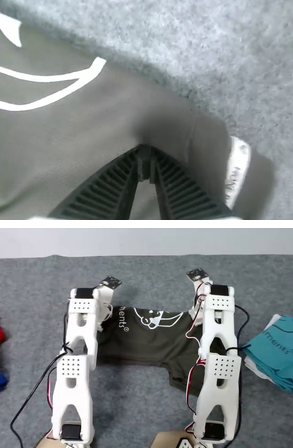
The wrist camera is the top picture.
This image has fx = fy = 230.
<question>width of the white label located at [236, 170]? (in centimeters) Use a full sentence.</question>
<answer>The breadth of the white label located at [236, 170] is about 1.2cm.</answer>
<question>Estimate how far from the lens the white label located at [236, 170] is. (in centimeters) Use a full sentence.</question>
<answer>The distance from the camera to the white label located at [236, 170] is 13.9cm.</answer>
